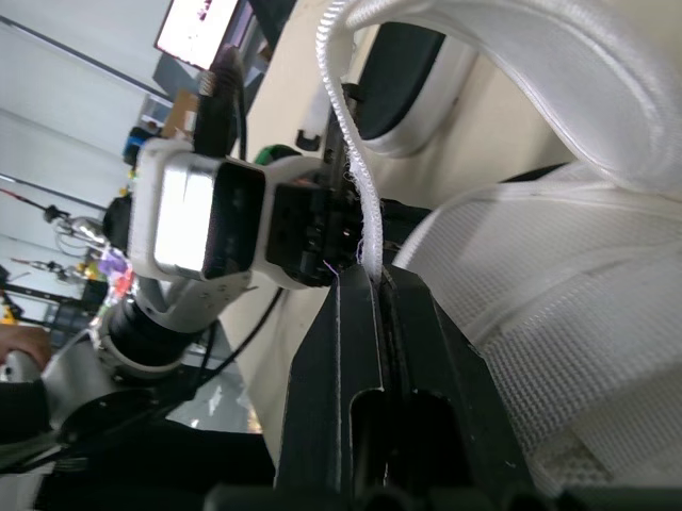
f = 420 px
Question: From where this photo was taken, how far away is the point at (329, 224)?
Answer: 0.167 meters

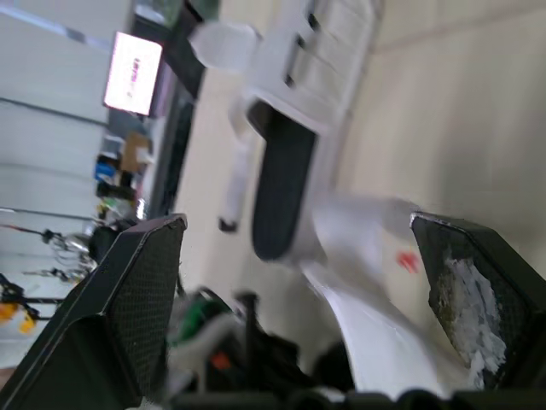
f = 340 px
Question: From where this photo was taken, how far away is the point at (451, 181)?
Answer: 0.167 meters

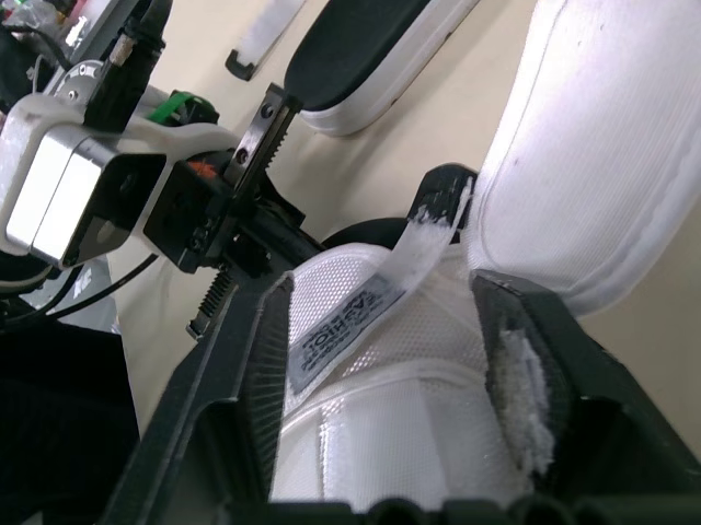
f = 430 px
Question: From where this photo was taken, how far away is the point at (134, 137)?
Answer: 0.140 meters

